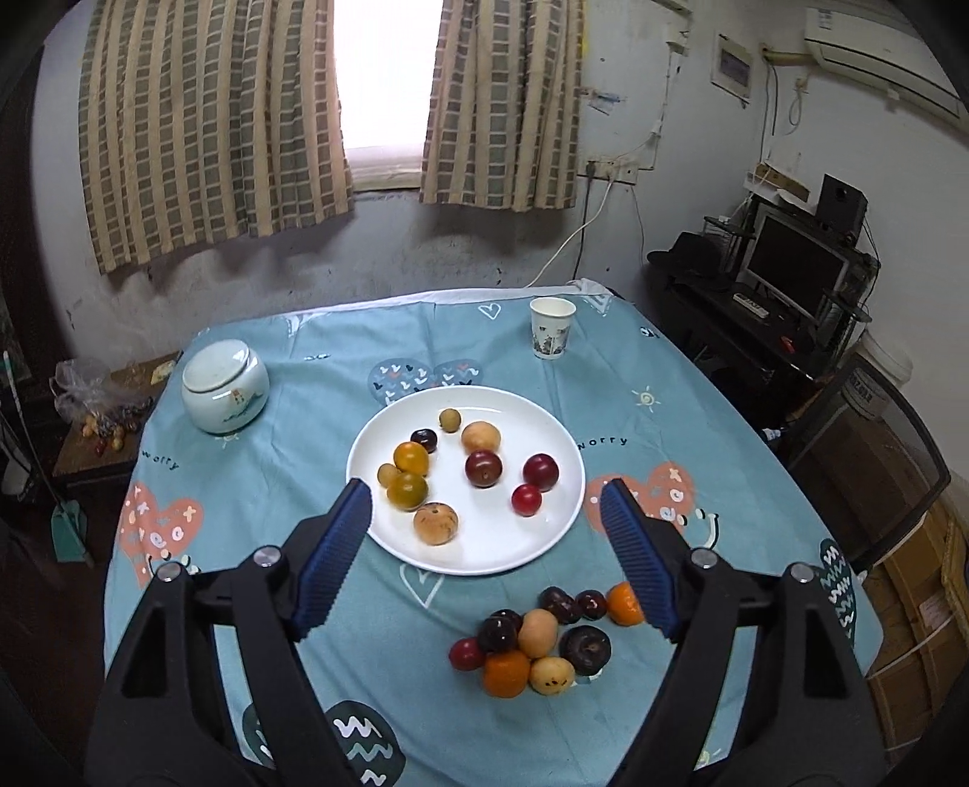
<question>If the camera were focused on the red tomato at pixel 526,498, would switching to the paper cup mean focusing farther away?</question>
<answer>Yes</answer>
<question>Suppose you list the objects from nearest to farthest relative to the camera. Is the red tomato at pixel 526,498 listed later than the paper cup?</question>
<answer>No</answer>
